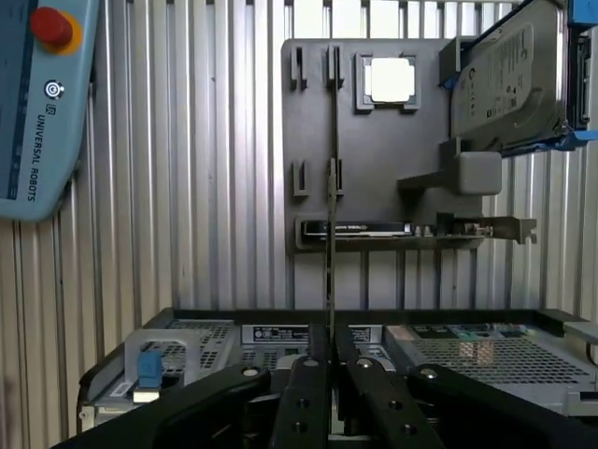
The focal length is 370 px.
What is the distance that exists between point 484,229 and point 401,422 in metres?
0.270

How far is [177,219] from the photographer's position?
37.9cm

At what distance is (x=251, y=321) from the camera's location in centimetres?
37.1

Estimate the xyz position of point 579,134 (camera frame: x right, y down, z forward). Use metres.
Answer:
(0.173, -0.058, 0.224)

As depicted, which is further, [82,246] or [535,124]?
[82,246]

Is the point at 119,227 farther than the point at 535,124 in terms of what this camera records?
Yes

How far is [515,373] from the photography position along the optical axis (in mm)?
266

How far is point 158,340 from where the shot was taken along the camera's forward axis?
24.7 cm

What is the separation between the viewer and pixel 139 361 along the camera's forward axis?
221 millimetres

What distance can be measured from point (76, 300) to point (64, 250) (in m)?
0.053

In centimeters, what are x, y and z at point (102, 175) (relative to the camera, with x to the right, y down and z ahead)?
(-19.9, -5.5, 37.2)

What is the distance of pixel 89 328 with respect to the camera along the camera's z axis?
380mm

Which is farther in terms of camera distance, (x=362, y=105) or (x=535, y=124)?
(x=362, y=105)

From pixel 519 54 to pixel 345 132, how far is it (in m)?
0.160

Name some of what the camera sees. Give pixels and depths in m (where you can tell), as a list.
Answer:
- red button (51,28): 0.306 m
- holder (374,159): 0.376 m
- processor chip (391,81): 0.360 m
- counter (188,187): 0.377 m
- ram (332,253)

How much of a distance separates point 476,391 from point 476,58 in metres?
0.322

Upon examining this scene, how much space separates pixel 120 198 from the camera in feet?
1.226

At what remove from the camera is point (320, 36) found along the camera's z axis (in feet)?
1.235
